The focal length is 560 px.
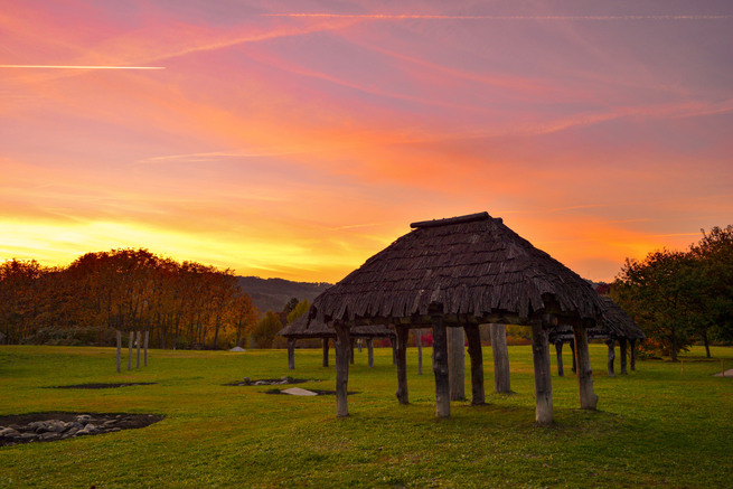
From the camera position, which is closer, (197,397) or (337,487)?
(337,487)

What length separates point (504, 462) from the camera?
1088 centimetres

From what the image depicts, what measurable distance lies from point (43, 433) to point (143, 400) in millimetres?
7337

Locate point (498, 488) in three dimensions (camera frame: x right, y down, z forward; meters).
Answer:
(2.26, 4.18, 9.54)

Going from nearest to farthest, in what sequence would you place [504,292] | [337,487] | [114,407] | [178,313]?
[337,487]
[504,292]
[114,407]
[178,313]

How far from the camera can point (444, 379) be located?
15.3m

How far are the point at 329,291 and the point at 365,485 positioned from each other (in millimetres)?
7790

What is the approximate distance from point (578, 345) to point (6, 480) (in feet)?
46.6

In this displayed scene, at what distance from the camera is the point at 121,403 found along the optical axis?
23047mm

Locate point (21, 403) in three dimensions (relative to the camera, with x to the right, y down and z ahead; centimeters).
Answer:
(-1458, 672, 2356)

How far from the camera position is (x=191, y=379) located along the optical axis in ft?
113

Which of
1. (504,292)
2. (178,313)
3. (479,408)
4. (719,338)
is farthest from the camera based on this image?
(178,313)

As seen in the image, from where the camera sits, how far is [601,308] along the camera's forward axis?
15.5 m

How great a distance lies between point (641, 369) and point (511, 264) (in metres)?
26.7

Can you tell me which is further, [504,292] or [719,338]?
[719,338]

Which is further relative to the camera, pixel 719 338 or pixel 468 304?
pixel 719 338

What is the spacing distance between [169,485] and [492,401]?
11875 millimetres

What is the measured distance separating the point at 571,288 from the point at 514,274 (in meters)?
2.06

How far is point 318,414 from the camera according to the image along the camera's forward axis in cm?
1852

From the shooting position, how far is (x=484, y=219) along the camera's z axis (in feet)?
55.2

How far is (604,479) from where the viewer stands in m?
10.0

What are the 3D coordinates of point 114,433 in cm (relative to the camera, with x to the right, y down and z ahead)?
(-739, 555, 1636)

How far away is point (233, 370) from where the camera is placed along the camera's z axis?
4047 centimetres
